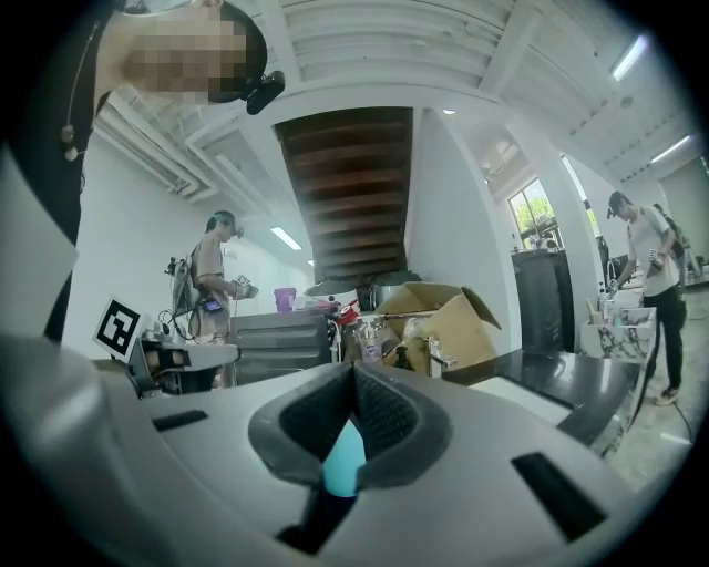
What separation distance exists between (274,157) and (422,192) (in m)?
1.550

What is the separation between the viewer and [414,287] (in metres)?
0.945

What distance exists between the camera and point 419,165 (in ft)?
4.853

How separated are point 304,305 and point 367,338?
19.81 inches

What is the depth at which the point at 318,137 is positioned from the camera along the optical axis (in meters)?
1.241

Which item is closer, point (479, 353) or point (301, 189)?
point (479, 353)

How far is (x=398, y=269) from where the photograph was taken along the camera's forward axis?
2574 mm

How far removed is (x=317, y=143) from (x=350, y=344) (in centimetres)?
173.6

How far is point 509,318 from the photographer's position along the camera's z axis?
726 mm

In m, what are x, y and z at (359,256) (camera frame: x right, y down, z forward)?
(0.061, -0.365, 2.426)

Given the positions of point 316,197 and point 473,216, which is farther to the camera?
point 316,197

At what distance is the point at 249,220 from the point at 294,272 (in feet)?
7.319

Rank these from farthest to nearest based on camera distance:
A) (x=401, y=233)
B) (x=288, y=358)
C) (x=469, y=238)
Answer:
1. (x=401, y=233)
2. (x=469, y=238)
3. (x=288, y=358)

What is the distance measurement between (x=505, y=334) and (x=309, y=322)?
1.067 m

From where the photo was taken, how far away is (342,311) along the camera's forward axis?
794mm

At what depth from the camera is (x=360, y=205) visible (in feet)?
5.849

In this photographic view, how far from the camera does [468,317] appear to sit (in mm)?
507

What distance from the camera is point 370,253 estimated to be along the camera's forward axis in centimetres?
242.1

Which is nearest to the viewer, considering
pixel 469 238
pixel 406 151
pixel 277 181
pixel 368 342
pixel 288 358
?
pixel 368 342

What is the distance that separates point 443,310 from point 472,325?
0.127 metres

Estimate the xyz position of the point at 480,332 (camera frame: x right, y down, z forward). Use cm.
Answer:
(45.1, 18.6, 50.8)

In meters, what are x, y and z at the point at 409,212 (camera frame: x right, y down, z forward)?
(0.655, -0.840, 1.893)

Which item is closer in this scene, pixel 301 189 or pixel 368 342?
pixel 368 342
